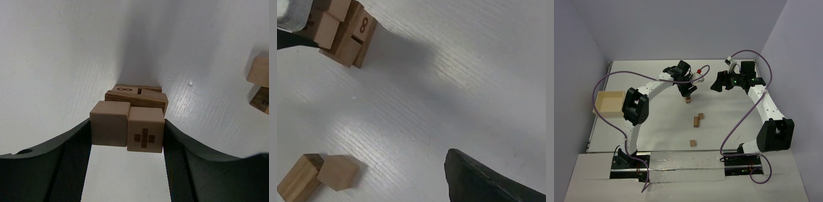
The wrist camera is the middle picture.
What's the fingertip-to-target distance if the target is the held cubes located at [331, 13]?
Answer:
~17.9cm
